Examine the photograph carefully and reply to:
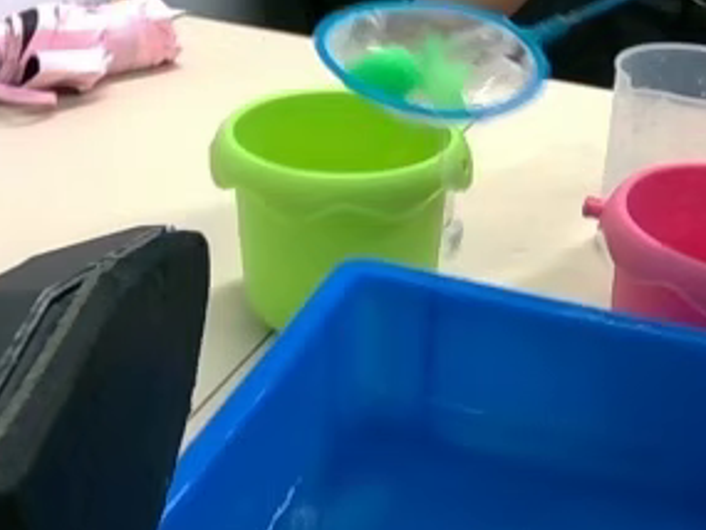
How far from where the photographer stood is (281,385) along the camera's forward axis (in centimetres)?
32.6

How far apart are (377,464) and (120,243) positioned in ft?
1.00

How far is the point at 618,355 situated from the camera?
1.132 feet

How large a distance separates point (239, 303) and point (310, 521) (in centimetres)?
16.5

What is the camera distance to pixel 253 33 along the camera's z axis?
88.7 cm

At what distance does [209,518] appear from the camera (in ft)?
0.98

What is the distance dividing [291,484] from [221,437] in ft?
0.20

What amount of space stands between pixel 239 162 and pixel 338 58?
61mm

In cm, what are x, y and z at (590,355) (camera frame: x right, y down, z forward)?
(8.6, 3.3, 34.9)

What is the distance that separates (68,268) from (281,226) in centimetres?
33.8

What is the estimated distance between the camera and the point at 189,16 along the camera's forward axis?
91.7 cm

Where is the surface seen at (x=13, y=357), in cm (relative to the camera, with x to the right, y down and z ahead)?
(-2.3, 0.6, 7.1)

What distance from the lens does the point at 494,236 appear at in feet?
1.81

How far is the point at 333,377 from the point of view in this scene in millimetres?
370

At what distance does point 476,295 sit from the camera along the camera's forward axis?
358 mm

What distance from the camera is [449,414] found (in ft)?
1.27

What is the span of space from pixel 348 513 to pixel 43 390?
0.986 feet

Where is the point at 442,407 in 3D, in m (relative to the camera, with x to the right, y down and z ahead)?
(0.035, 0.056, 0.387)
